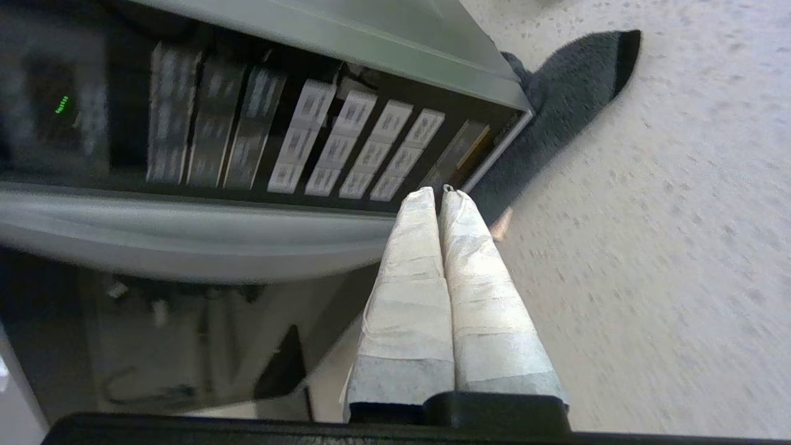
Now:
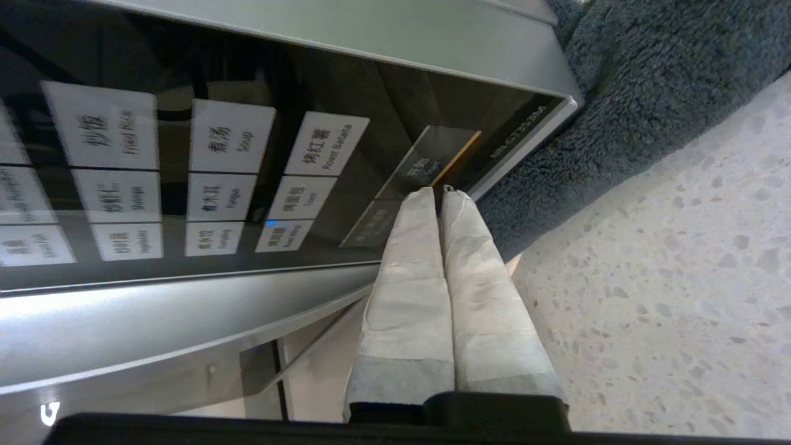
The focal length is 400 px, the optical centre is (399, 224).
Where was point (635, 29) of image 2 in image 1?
[553, 81]
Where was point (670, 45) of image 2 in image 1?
[567, 87]
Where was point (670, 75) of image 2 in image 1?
[569, 100]
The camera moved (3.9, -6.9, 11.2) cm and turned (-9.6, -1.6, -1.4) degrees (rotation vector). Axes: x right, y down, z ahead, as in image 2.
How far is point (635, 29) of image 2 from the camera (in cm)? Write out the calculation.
In image 1: (553, 81)
Lens distortion: small
With the camera's turn undone = (553, 81) rotated by (9.6, 1.6, 1.4) degrees = (583, 2)
Parallax in x = 583 - 635 = -52 px
Pixels from centre = 583 - 399 = 184 px
Depth = (focal length * move right - pixels from centre * move ahead) / parallax = (400 * 3.9 - 184 * 11.2) / (-52) = (1560 - 2060.8) / (-52) = -500.8 / (-52) = 9.6 cm
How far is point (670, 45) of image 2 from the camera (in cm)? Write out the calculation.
In image 1: (567, 87)
Lens distortion: small
With the camera's turn undone = (567, 87) rotated by (9.6, 1.6, 1.4) degrees = (598, 9)
Parallax in x = 598 - 670 = -72 px
Pixels from centre = 598 - 399 = 199 px
Depth = (focal length * move right - pixels from centre * move ahead) / parallax = (400 * 3.9 - 199 * 11.2) / (-72) = (1560 - 2228.8) / (-72) = -668.8 / (-72) = 9.3 cm
